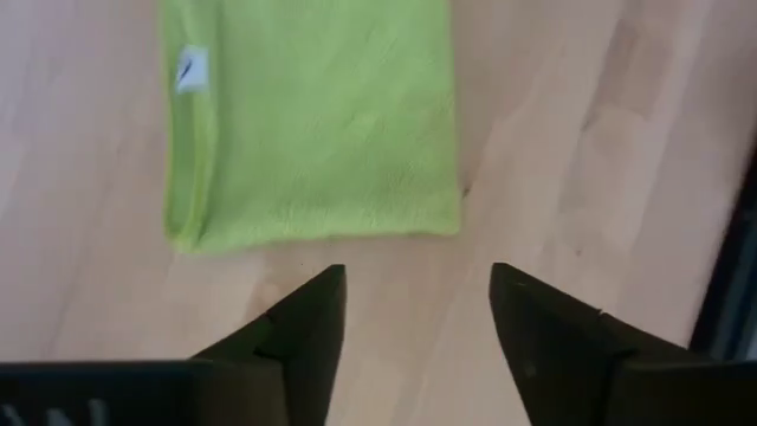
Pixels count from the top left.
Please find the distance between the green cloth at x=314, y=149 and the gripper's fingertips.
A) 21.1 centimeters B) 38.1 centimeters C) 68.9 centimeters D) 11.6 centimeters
D
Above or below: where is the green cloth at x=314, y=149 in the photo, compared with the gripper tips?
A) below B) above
B
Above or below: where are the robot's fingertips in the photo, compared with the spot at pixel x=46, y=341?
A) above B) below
A
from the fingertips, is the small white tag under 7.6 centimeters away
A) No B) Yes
A
